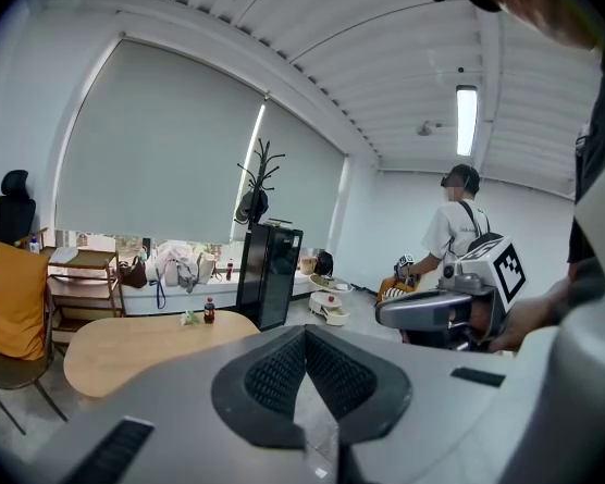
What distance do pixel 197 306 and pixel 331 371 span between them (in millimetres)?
1787

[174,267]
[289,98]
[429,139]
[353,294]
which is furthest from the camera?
[353,294]

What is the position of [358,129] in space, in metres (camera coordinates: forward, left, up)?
(2.369, -0.944, 1.884)

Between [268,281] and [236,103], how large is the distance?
1.882 m

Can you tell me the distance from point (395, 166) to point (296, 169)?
2215mm

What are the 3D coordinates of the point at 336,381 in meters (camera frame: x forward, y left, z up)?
(0.068, -0.017, -0.071)

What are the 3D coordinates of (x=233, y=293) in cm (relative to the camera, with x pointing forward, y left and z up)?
(166.1, 74.7, -55.7)

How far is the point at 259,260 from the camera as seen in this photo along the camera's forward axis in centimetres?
142.0

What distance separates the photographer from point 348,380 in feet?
0.202

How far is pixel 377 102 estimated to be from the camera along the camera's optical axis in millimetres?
1644

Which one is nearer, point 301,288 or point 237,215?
point 237,215

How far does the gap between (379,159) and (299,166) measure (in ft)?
6.702

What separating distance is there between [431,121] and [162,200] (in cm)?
325.3

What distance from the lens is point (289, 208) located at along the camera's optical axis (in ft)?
7.069

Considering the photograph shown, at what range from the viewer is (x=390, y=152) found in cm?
275.9

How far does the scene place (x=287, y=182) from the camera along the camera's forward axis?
2.034 meters

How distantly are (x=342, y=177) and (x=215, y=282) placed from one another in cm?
259.3

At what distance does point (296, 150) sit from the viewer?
6.627ft

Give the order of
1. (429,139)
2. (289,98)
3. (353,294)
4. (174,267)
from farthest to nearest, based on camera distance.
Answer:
(353,294) > (429,139) > (289,98) > (174,267)

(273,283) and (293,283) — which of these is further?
(293,283)

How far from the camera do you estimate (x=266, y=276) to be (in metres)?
1.429

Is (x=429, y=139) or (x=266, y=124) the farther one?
(x=429, y=139)

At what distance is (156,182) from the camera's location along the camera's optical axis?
112.0 cm
